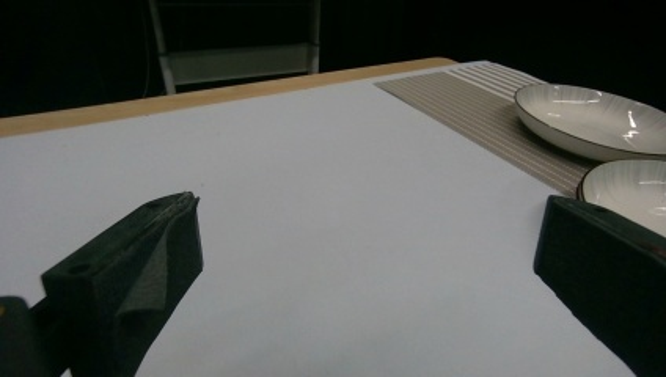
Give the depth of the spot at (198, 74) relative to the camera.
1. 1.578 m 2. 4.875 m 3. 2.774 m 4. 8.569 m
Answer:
1
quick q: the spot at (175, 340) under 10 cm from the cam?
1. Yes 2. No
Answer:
2
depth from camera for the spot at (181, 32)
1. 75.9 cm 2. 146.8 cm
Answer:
2
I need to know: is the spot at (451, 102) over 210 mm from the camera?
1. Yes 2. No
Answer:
1
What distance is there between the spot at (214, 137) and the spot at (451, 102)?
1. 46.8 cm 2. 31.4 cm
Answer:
2
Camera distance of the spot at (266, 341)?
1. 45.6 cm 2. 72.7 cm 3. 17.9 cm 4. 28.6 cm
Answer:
3
